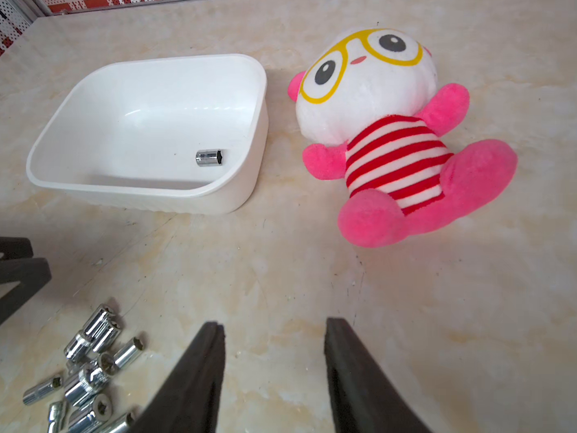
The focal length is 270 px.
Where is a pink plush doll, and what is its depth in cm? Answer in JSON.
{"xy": [375, 114], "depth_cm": 20.8}
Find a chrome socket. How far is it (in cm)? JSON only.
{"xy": [33, 394], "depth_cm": 22.5}
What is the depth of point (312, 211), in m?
0.264
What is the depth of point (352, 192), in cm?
21.5
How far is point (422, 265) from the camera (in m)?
0.222
